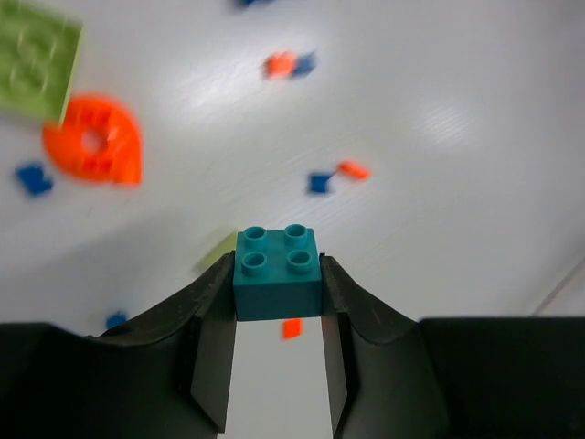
(1) which is smaller irl, the tiny blue brick seen at (31, 176) or the small teal brick seen at (277, 272)
Solution: the tiny blue brick
(2) Determine whether the tiny blue brick seen at (31, 176) must move left or right to become horizontally centred in the image.
Solution: right
(3) To get to the small teal brick seen at (277, 272), does the tiny blue brick seen at (31, 176) need to travel up or down in the frame?
Solution: down
(4) Seen from the wrist camera, is moving the small teal brick seen at (277, 272) toward the tiny blue brick seen at (31, 176) a move to the right or to the left?
Solution: left
